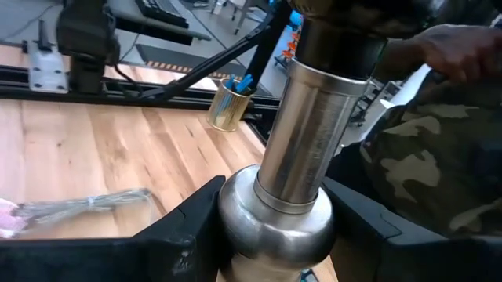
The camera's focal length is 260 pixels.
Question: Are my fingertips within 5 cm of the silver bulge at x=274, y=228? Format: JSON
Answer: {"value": true}

